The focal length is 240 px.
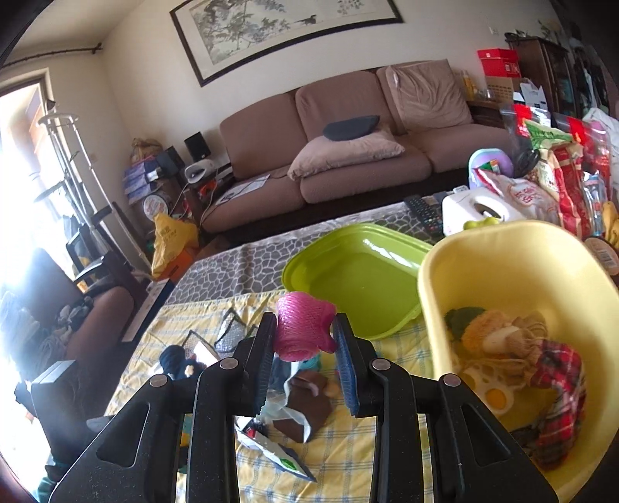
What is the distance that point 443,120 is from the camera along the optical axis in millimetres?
1113

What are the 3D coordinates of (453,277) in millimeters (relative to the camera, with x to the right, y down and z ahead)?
(158, 22, 216)

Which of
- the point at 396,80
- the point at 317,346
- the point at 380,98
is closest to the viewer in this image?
the point at 317,346

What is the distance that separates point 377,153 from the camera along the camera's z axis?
0.90 m

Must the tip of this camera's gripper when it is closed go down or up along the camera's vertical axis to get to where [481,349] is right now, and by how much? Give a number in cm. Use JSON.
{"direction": "down", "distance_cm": 5.4}

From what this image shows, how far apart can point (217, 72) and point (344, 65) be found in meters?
0.97

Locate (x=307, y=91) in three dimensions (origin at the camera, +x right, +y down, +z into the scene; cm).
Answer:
(2.9, -111.9, 132.9)

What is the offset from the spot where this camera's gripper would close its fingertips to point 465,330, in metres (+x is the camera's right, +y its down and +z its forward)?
(0.164, 0.038, 0.065)

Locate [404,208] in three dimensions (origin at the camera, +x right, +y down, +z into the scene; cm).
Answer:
(26.1, -12.6, 56.9)

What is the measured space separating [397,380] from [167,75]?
238.1 centimetres

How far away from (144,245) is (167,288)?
0.51 meters

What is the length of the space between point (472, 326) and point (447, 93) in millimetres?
1577

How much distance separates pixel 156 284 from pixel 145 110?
66.32 inches

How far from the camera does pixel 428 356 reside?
26.0 centimetres

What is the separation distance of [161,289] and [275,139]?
1185 mm

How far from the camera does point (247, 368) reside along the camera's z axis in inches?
3.13

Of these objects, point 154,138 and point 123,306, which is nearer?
point 123,306

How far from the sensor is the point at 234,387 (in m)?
0.07

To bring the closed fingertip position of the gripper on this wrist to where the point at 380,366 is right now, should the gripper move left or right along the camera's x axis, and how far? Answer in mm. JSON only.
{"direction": "right", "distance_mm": 27}

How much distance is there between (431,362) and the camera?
9.92 inches

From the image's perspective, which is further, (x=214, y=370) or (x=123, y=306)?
(x=123, y=306)

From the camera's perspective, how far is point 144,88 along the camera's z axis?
1394mm

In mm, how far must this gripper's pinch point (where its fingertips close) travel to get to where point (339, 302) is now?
282

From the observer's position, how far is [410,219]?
1.724 ft

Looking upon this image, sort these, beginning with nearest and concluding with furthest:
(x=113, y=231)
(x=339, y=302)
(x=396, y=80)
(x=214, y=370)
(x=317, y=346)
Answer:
(x=214, y=370), (x=317, y=346), (x=339, y=302), (x=396, y=80), (x=113, y=231)

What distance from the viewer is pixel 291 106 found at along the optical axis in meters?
1.39

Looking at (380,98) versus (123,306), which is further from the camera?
(380,98)
